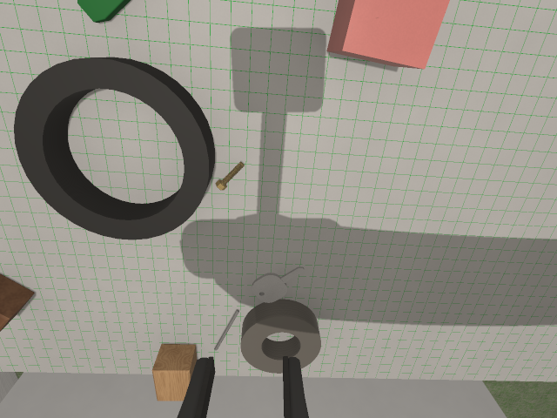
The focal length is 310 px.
more remote of the bolt seen at (229, 177) and the block seen at (387, 30)	bolt
depth of the key seen at (273, 285) (cm)	24.6
closer one (the spot at pixel (442, 233), the spot at pixel (422, 380))	spot at pixel (442, 233)
measured depth of the spot at pixel (396, 35) (cm)	13.9
the spot at pixel (332, 66) depth (from camera) (cm)	18.1
the spot at pixel (415, 343) range from camera (cm)	28.6
